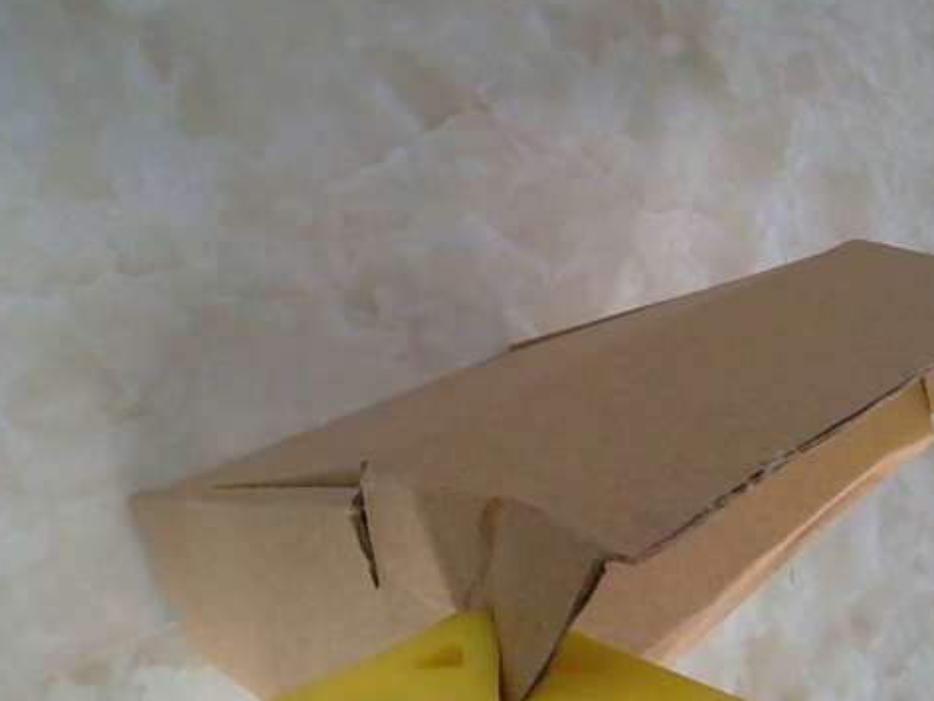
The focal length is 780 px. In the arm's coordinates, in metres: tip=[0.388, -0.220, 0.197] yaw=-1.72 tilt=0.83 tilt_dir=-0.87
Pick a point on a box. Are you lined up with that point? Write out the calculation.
Box: at (539, 587)
Spot straight below the gripper: (347, 604)
Offset right in the image ≈ -0.006 m (measured parallel to the ground, though from here the point appears right of the landing spot)
Offset up in the image ≈ 0.010 m
Image right, in the arm's axes = (cos(yaw), sin(yaw)) = (cos(-1.72), sin(-1.72)) = (-0.149, -0.989)
Image up, in the arm's axes = (-sin(yaw), cos(yaw)) = (0.989, -0.149)
Move = offset right * image right + offset up * image up = -0.006 * (-0.149, -0.989) + 0.010 * (0.989, -0.149) = (0.011, 0.004) m
Goal = tip + move = (0.388, -0.220) + (0.011, 0.004) = (0.399, -0.216) m
Distance to move = sqrt(0.011^2 + 0.004^2) = 0.012 m
Lined up (within 0.02 m)? 0.012 < 0.02, so yes
